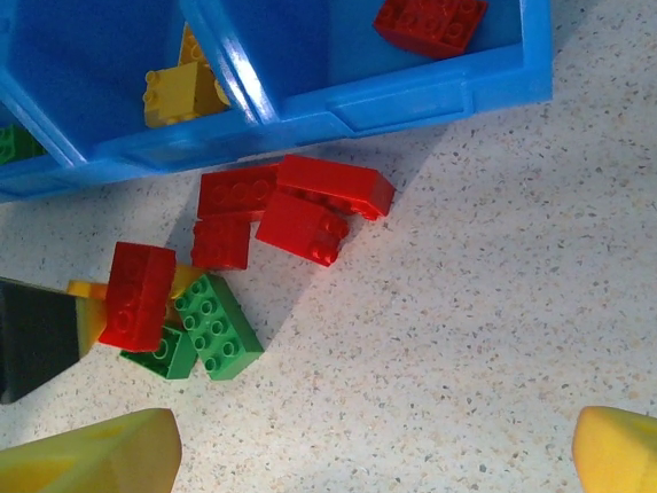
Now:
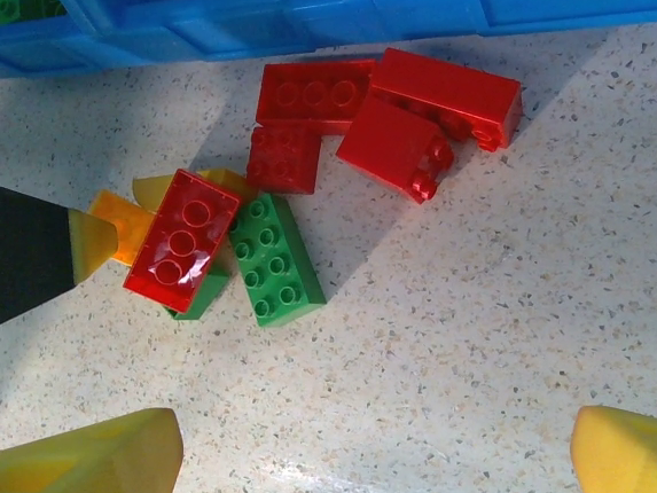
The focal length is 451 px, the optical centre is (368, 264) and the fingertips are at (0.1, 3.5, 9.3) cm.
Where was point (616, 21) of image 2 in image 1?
[438, 120]
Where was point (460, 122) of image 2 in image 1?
[342, 203]
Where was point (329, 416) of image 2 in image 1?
[274, 449]
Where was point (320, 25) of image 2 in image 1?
[234, 143]
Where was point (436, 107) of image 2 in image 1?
[322, 194]
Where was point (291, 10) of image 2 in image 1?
[210, 137]
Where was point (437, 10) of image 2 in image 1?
[312, 127]
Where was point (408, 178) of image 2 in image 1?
[307, 248]
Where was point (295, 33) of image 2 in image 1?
[218, 150]
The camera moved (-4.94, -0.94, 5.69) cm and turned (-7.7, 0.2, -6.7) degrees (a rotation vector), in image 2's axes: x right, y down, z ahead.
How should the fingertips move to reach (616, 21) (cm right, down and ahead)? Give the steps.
Match in image 1: (438, 120)
Lens distortion: small
With the camera's turn undone = (438, 120) rotated by (7.7, -0.2, 6.7) degrees = (461, 60)
Shift in x = 461 - 616 = -155 px
Pixels from centre = 461 - 368 = 93 px
Depth = (focal length * move right - pixels from centre * move ahead) / shift = (451 * (-4.94) - 93 * 5.69) / (-155) = (-2227.94 - 529.17) / (-155) = -2757.11 / (-155) = 17.8 cm
Right of the camera ~ 9.9 cm
Down from the camera ~ -9.8 cm
Offset = (right, down, depth) - fingertips = (9.9, -9.8, 17.8) - (0.1, 3.5, 9.3) = (9.8, -13.3, 8.5) cm
Between the fingers? no
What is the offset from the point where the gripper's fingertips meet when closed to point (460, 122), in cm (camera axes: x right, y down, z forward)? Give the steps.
Match in image 1: (342, 203)
Lens distortion: small
With the camera's turn undone = (342, 203) rotated by (7.7, -0.2, 6.7) degrees = (351, 137)
Shift in x = 351 - 460 = -109 px
Pixels from centre = 351 - 368 = -17 px
Depth = (focal length * move right - pixels from centre * move ahead) / shift = (451 * (-4.94) - (-17) * 5.69) / (-109) = (-2227.94 - (-96.73)) / (-109) = -2131.21 / (-109) = 19.6 cm
Right of the camera = (x - centre x) * depth / focal length = (460 - 368) * 19.6 / 451 = 4.0 cm
Down from the camera = (y - centre y) * depth / focal length = (122 - 264) * 19.6 / 451 = -6.2 cm
Offset = (right, down, depth) - fingertips = (4.0, -6.2, 19.6) - (0.1, 3.5, 9.3) = (3.9, -9.7, 10.3) cm
Between the fingers? no
